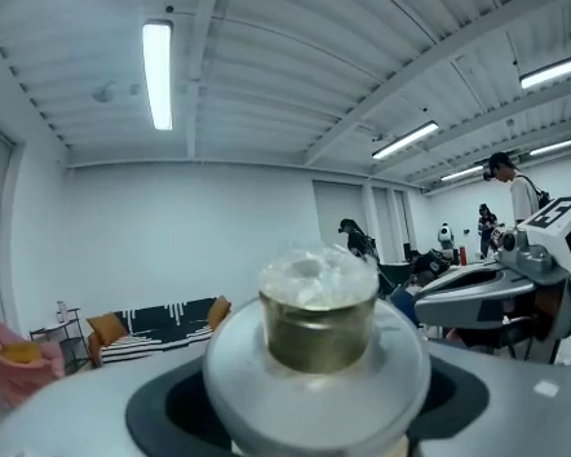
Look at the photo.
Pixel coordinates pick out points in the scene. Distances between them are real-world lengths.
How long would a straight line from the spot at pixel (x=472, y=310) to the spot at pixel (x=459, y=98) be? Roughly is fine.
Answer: roughly 11 feet
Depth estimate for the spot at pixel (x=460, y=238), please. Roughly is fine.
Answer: roughly 15 feet
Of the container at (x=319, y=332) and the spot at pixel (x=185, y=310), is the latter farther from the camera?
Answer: yes
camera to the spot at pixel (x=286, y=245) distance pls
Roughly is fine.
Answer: roughly 9 feet
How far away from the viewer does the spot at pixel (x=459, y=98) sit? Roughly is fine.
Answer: roughly 6 feet
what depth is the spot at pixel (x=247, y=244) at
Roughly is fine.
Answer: roughly 10 feet
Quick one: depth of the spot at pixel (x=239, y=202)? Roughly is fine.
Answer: roughly 10 feet
